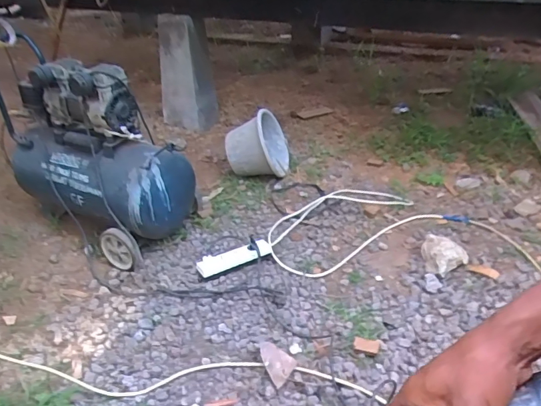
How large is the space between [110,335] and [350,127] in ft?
5.075

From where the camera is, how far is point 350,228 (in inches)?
64.80

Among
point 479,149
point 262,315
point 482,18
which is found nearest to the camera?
point 262,315

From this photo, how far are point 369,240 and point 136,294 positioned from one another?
0.780 meters

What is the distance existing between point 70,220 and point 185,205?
0.432m

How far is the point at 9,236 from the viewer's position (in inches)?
60.27

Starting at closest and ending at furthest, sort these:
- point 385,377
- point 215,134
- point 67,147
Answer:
point 385,377 < point 67,147 < point 215,134

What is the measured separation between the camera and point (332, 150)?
2.094 meters

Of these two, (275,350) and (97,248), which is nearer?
(275,350)

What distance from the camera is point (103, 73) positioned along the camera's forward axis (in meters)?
1.256

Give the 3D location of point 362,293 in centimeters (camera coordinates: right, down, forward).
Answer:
(27.3, 26.8, 136.5)

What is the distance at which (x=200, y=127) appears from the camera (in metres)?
2.223

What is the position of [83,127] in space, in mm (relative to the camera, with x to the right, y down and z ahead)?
(-590, -236, 1418)

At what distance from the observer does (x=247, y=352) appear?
3.805 feet

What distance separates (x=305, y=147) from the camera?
2135 mm

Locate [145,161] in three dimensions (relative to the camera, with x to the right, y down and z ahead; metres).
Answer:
(-0.374, -0.125, 1.359)

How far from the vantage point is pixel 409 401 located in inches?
16.13

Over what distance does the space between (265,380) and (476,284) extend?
701 millimetres

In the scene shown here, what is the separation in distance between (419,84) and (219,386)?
2.257m

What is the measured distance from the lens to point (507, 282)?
4.399ft

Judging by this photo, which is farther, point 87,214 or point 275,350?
point 87,214

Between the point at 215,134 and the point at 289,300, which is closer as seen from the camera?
the point at 289,300

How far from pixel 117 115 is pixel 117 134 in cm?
6.0
